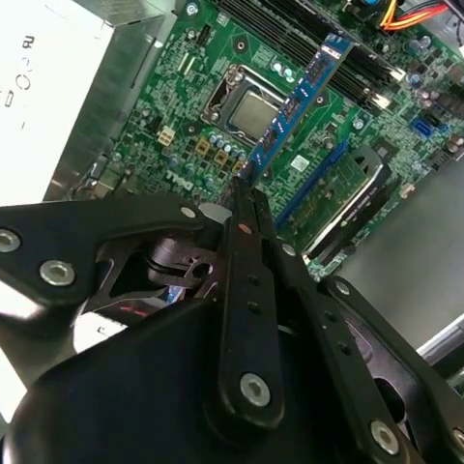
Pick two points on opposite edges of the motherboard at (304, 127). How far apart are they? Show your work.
Actual size: about 24.8 cm
Edges: (152, 71), (427, 174)
Apparent size = sqrt((427 - 152)^2 + (174 - 71)^2) = 294 px
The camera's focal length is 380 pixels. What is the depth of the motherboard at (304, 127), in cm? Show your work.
Distance = focal length * actual size / apparent size = 380 * 24.8 / 294 = 32.1 cm
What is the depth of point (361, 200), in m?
0.271
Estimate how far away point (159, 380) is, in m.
0.068
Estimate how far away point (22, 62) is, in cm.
16.3
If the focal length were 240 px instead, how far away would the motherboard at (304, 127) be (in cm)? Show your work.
Distance = focal length * actual size / apparent size = 240 * 24.8 / 294 = 20.2 cm
